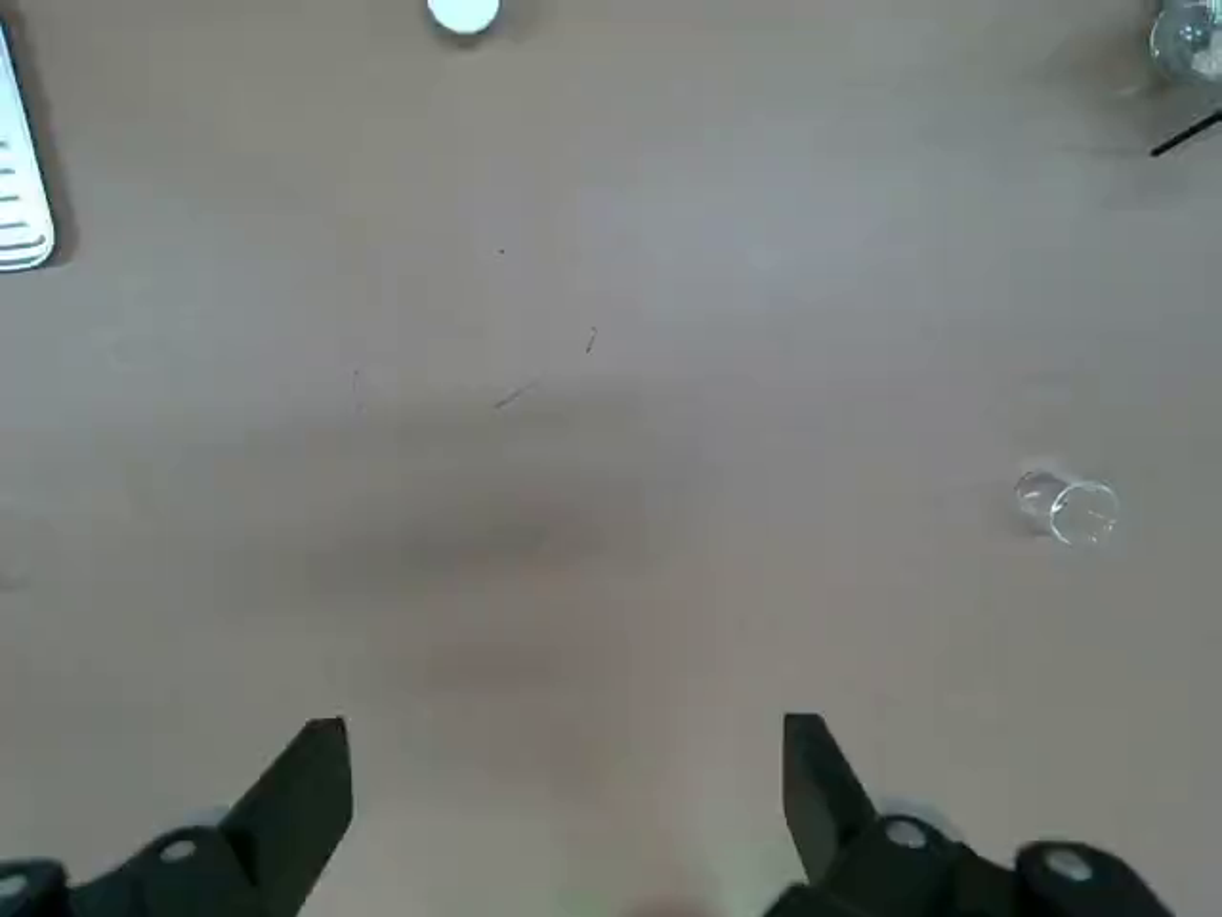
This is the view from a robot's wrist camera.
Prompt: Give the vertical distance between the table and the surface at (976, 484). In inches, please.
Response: 0.0 inches

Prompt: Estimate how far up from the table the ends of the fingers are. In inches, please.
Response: 18.0 inches

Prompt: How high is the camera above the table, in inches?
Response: 23.6 inches

